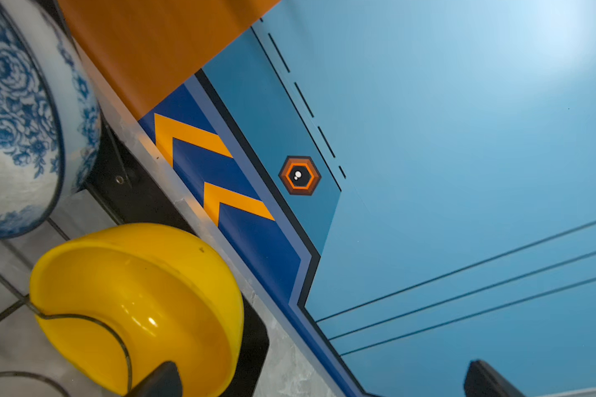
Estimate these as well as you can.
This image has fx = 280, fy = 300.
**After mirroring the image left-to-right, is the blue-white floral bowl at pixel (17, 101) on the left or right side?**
right

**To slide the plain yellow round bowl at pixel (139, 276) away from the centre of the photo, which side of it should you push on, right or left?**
right

